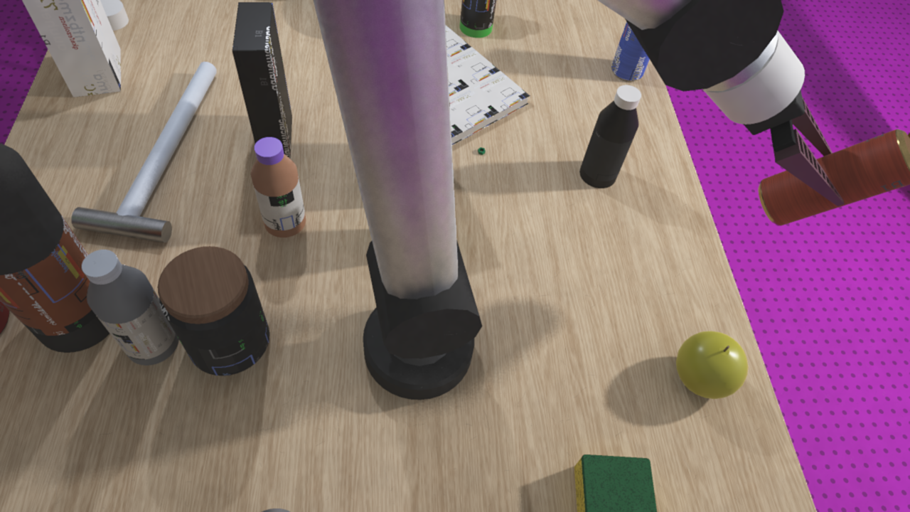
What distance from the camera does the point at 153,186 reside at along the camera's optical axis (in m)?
0.826

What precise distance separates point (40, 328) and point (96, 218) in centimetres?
16.7

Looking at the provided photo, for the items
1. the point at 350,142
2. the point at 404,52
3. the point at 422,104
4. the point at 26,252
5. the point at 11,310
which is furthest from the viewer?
the point at 11,310

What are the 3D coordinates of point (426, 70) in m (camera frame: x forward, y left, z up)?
(0.371, 0.016, 0.106)

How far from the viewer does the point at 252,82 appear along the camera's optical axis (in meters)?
0.764

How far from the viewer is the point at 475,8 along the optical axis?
1.022 meters

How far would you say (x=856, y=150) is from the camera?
0.618m

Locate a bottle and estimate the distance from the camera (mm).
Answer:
(277, 189), 738 mm

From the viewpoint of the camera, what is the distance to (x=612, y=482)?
0.633 metres

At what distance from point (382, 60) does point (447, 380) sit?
0.411 metres

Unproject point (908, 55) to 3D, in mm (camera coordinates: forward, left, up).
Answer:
(2413, -1686, 744)

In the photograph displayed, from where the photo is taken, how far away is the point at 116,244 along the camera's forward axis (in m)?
0.788

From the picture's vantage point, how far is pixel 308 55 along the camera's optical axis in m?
1.011

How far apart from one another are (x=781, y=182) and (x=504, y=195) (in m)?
0.344

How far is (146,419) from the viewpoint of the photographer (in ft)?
2.200

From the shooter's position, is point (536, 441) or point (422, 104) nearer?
point (422, 104)

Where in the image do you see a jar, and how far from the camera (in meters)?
(214, 310), 0.604 meters

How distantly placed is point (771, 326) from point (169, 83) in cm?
151.2

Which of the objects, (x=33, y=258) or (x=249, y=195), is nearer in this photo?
(x=33, y=258)
